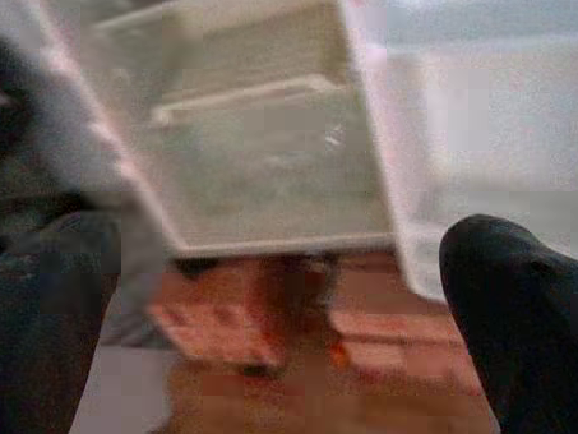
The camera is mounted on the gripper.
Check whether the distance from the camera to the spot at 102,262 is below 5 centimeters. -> no
